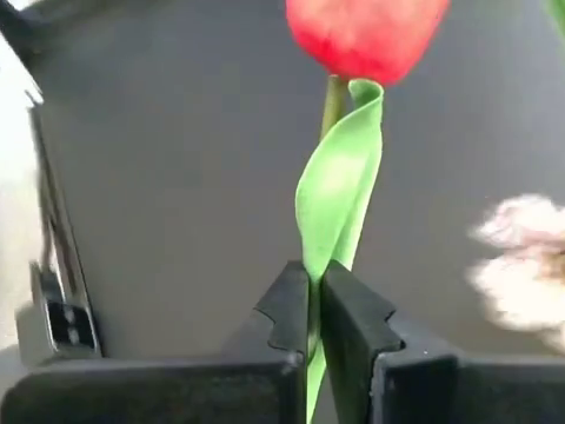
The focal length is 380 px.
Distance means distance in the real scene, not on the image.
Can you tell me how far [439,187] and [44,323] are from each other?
31.3 cm

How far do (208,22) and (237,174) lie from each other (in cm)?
22.6

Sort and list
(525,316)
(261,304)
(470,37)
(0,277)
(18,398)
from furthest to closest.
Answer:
1. (0,277)
2. (470,37)
3. (525,316)
4. (261,304)
5. (18,398)

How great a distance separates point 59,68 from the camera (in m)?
0.478

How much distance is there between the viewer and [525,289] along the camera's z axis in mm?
262

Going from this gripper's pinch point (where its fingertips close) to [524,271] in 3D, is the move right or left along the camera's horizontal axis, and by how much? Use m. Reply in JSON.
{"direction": "right", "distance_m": 0.160}

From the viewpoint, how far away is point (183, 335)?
296 millimetres

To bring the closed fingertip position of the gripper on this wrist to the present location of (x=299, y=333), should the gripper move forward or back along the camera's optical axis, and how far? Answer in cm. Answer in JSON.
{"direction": "back", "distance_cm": 4.3}

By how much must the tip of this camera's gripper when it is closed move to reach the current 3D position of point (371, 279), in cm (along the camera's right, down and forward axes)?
(5.6, 3.2, 17.7)

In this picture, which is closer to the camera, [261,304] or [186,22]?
[261,304]

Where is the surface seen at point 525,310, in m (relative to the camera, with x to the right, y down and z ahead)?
(0.165, 0.067, 0.257)

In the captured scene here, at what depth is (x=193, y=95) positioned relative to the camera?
1.345ft

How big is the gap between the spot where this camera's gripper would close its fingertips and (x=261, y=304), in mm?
35

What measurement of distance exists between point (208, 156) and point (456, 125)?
0.743ft

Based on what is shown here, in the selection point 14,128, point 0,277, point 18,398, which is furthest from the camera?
point 0,277

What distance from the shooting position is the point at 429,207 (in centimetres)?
30.2

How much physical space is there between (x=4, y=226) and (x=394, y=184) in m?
1.626

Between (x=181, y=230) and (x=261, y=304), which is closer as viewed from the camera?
(x=261, y=304)

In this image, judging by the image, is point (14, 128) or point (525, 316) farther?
point (14, 128)

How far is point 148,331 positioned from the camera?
0.303 metres

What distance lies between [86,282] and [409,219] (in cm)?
28.0

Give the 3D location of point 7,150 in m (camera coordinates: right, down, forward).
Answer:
(-0.311, -0.070, 0.429)

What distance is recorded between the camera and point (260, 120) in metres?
0.376

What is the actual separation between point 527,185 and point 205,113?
300 millimetres

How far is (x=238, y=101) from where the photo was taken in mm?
393

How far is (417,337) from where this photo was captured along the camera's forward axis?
0.065m

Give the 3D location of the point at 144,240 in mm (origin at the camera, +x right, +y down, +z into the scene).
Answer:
(-124, 26, 341)
